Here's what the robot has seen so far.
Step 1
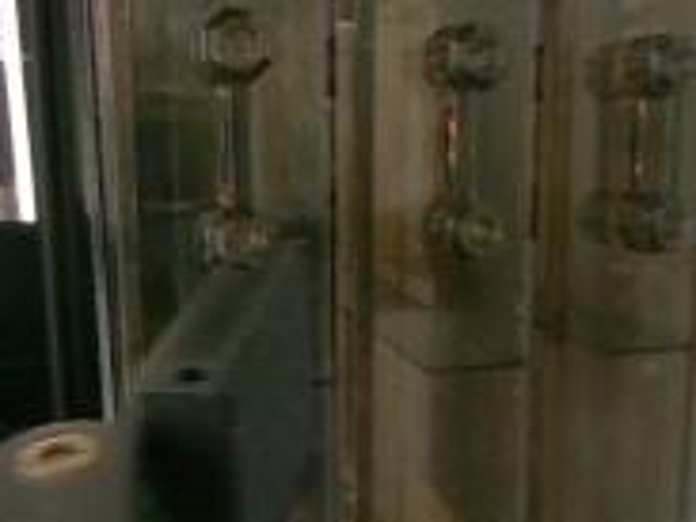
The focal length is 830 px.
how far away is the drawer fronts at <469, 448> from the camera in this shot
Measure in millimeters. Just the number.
135
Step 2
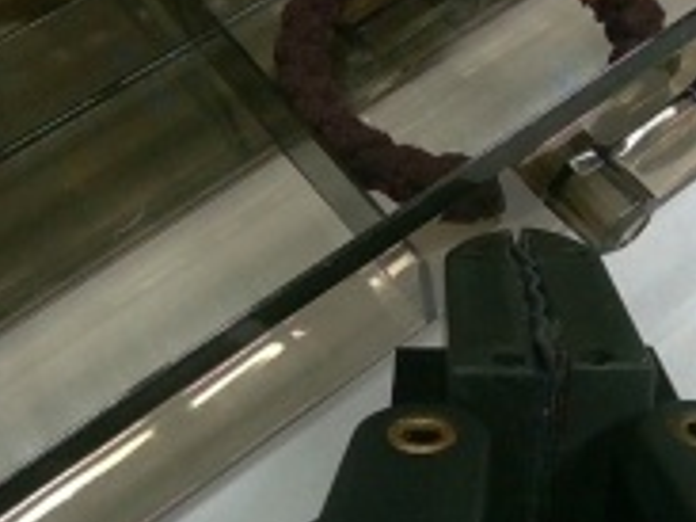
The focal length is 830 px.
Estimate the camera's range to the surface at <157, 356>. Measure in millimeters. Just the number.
156
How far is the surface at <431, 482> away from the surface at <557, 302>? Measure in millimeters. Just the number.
28
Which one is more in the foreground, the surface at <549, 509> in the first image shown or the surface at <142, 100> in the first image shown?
surface at <142, 100> in the first image shown
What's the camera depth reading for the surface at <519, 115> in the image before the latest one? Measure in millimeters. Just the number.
128
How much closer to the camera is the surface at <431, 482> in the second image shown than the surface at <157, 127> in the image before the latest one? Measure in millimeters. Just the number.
51
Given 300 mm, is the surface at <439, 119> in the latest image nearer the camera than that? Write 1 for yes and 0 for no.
1
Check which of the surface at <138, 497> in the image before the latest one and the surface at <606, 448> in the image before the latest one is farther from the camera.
surface at <606, 448> in the image before the latest one
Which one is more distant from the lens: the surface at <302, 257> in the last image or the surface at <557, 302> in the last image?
surface at <302, 257> in the last image
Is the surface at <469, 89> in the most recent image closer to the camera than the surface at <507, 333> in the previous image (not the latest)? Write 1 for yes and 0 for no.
0
